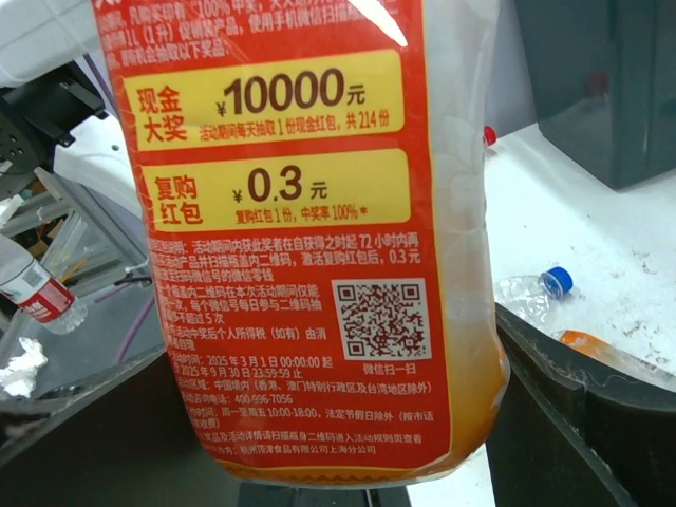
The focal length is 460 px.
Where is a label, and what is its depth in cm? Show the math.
Location: (35, 290)
Endpoints: (18, 276), (60, 314)
Size in pixels = √((60 − 18)² + (314 − 276)²) = 57 px
Real size ≈ 8.5 cm
Depth = focal length × real size ÷ size in pixels = 460 × 8.5 ÷ 57 = 68.6 cm
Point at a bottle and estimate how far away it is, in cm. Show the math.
Location: (4, 264)
Endpoints: (0, 291), (29, 254)
Size in pixels = √((29 − 0)² + (291 − 254)²) = 47 px
Real size ≈ 6.5 cm
Depth = focal length × real size ÷ size in pixels = 460 × 6.5 ÷ 47 = 63.6 cm
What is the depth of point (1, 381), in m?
0.681
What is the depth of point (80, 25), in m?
0.325
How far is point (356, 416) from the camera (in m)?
0.073
